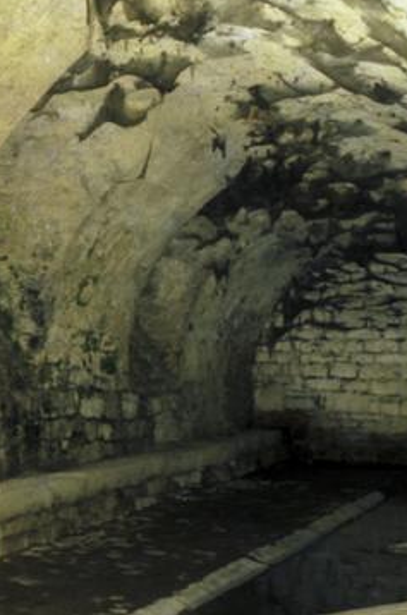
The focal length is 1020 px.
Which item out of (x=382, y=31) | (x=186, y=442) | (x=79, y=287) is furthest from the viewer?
(x=186, y=442)

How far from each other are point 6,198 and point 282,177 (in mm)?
2419

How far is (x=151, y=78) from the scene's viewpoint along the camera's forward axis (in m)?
5.59

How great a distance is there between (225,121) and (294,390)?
5.00 m

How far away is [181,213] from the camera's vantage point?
23.9 ft

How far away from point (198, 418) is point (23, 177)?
3.71 meters

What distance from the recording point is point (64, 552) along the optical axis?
5.84 m

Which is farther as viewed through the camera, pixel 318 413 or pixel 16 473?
pixel 318 413

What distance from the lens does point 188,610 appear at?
16.3 ft

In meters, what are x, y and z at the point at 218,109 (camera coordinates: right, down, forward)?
(0.09, -1.22, 6.20)

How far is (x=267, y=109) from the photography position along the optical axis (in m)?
6.31

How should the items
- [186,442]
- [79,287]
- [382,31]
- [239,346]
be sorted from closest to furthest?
[382,31], [79,287], [186,442], [239,346]

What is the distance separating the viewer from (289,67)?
5.59 m

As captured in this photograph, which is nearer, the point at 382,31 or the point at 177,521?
the point at 382,31

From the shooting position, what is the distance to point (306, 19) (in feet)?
15.7

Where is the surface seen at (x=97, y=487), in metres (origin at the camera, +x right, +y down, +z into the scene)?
(-0.68, 1.14, 6.61)

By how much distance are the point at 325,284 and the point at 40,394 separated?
188 inches

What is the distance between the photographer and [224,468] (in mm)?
8920

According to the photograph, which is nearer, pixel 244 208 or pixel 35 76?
pixel 35 76

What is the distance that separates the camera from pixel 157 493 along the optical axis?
25.1ft

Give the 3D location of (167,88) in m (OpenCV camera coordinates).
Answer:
(-0.21, -1.25, 5.75)

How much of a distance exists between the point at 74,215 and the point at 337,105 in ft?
5.81

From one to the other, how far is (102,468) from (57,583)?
1534 millimetres
